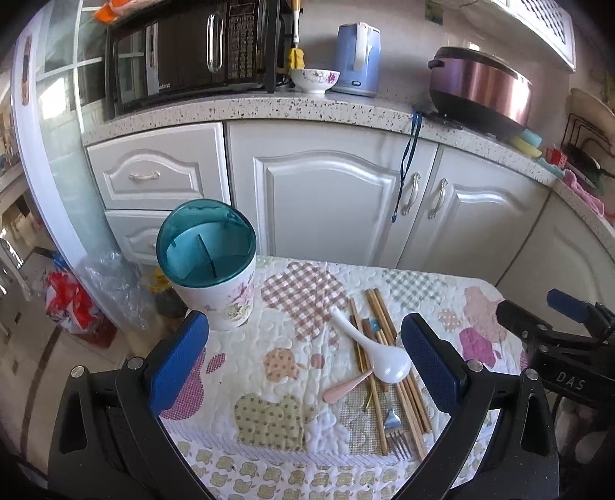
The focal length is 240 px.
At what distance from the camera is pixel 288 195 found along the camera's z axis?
521mm

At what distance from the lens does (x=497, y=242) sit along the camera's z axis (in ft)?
1.753

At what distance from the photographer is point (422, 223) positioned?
0.532 metres

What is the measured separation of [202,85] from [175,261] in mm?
448

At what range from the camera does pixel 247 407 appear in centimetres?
22.7

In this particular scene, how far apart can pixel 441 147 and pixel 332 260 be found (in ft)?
1.311

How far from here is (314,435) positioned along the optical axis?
206 millimetres

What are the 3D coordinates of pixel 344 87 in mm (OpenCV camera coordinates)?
(121, -486, 575)

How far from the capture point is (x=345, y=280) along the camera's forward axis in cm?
38.8

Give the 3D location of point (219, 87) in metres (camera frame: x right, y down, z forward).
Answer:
(-0.205, -0.396, 0.448)

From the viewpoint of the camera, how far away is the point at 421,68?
0.595m

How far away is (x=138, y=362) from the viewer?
0.065 meters

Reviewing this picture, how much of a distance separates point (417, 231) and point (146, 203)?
2.360 feet

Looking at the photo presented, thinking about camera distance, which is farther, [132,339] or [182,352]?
[132,339]

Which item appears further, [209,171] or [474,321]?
[209,171]

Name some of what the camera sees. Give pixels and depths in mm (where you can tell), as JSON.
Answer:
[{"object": "black microwave", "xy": [185, 54]}, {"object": "pink spoon handle", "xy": [345, 387], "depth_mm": 253}]

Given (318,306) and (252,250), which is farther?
(318,306)

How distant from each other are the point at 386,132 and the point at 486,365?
0.452 metres
